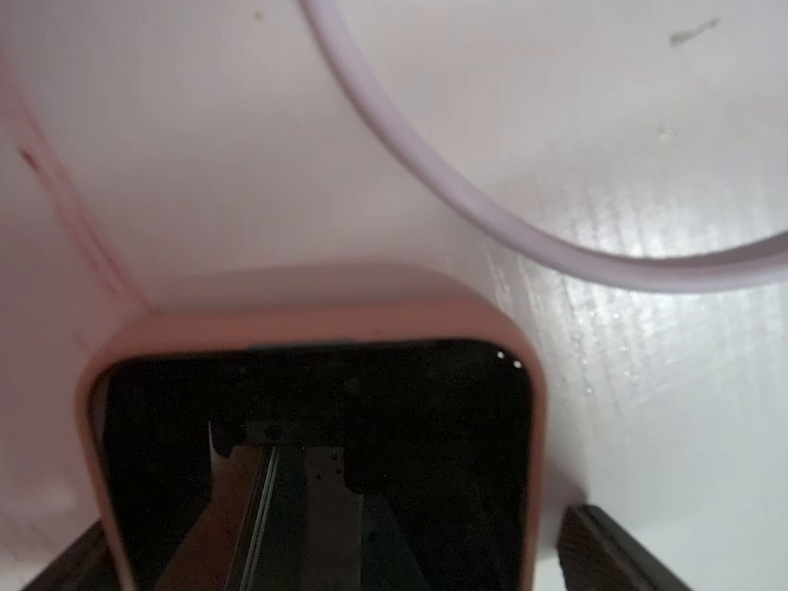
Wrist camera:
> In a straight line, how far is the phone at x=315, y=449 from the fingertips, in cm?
2.9 centimetres
